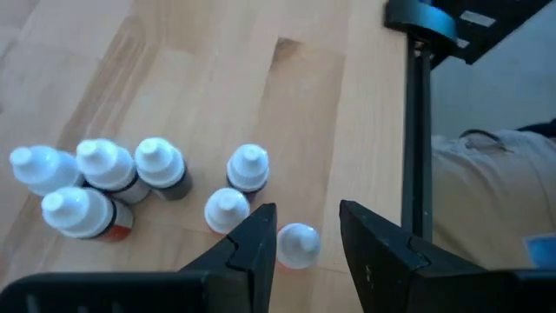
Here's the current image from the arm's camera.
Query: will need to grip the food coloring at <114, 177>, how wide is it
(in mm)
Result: 18
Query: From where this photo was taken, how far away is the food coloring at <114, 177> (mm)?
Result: 106
